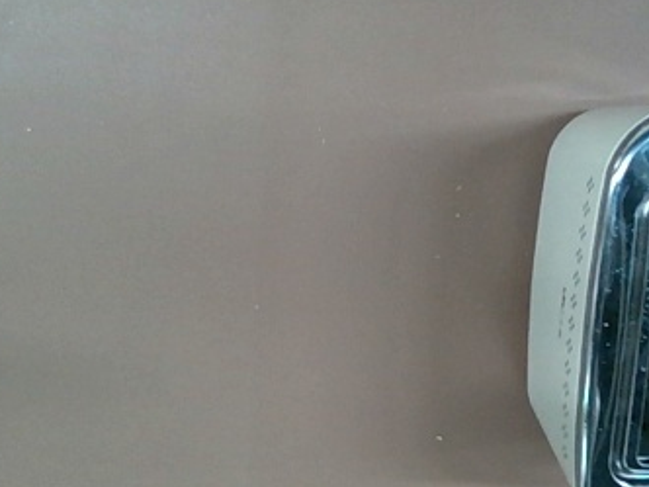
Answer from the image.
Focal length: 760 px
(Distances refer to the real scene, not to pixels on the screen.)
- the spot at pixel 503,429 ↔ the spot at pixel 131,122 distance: 36.2 cm
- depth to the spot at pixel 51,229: 58.4 cm
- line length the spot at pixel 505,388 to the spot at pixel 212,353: 22.7 cm
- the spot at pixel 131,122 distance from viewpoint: 56.7 cm
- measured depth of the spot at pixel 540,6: 52.9 cm
